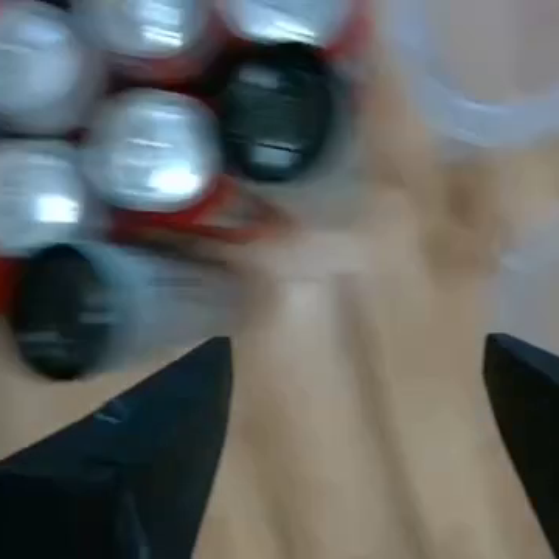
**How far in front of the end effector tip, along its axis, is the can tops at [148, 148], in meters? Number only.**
0.136

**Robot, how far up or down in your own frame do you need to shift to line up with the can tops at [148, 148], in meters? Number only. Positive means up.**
0.032

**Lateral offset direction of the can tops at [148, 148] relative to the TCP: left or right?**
left

